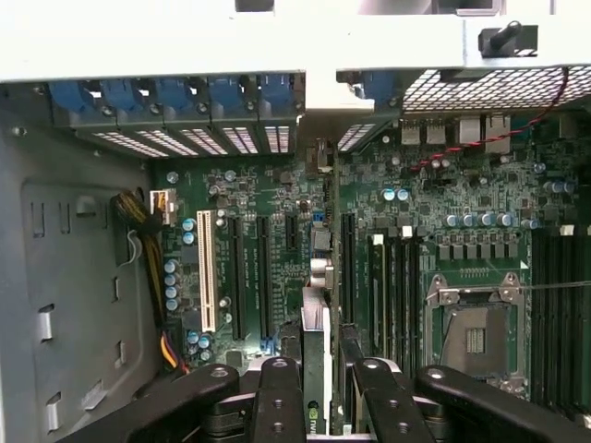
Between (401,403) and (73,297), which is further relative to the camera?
(73,297)

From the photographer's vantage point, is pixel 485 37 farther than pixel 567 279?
No

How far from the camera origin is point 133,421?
0.256ft

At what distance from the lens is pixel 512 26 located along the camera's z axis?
0.355 ft

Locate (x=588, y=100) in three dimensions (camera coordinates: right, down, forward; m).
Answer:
(0.172, -0.074, 0.211)

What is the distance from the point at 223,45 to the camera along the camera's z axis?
113 mm

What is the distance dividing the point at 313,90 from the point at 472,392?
3.78 inches

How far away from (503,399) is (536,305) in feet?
0.74

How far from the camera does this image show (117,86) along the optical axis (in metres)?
0.14

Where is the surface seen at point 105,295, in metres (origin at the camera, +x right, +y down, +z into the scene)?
(-0.104, 0.038, 0.198)

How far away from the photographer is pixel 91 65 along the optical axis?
11.2 cm

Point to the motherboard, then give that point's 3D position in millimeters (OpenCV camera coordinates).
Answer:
(277, 198), at (-12, -20, 265)

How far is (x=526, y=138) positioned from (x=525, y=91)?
98mm

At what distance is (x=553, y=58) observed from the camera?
0.12 metres

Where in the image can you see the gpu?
(316, 328)

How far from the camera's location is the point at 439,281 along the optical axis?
0.27 metres

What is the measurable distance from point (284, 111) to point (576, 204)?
0.811ft

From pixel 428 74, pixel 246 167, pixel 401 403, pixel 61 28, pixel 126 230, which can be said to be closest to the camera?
pixel 401 403

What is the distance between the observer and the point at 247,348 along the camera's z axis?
0.881 ft
